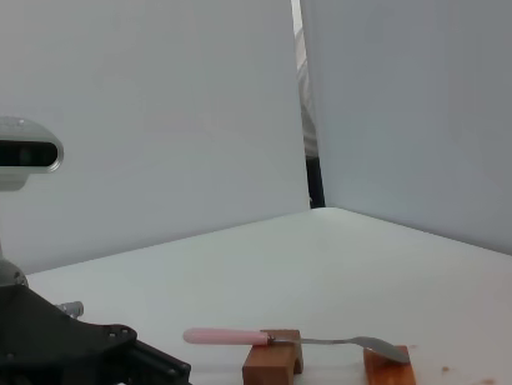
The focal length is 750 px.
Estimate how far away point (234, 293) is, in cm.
71.6
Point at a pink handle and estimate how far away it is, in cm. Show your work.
Position in the image: (196, 335)
Edges: (184, 336), (269, 336)
Size in the image = 269 − 184 = 85 px
Actual size ≈ 6.1 cm
Distance = focal length × actual size / size in the image = 750 × 6.1 / 85 = 53.8 cm
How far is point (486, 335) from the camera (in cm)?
56.0
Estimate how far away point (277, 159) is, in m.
0.977
